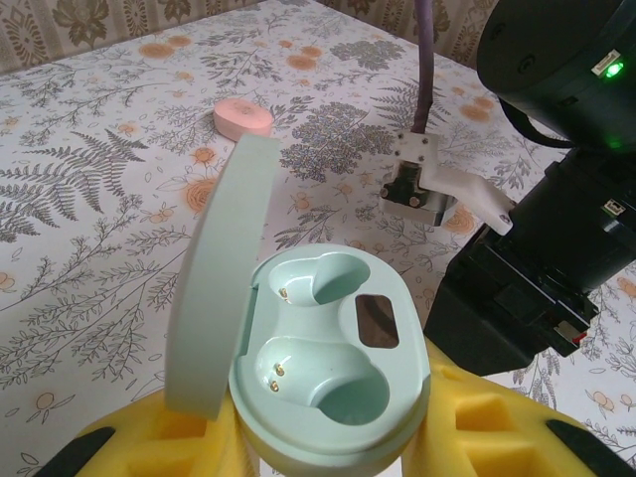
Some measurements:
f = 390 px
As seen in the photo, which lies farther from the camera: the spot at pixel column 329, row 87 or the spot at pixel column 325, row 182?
the spot at pixel column 329, row 87

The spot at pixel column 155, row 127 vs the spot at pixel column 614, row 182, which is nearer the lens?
the spot at pixel column 614, row 182

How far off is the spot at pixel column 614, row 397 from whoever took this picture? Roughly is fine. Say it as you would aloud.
twenty-seven centimetres

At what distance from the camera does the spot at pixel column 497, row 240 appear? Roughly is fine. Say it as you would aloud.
nineteen centimetres

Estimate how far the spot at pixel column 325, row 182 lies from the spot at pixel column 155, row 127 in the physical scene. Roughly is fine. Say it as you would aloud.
eighteen centimetres

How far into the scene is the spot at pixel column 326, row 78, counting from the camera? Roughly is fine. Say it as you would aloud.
fifty centimetres

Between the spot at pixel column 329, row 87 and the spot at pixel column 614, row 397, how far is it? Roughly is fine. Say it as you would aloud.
forty-two centimetres

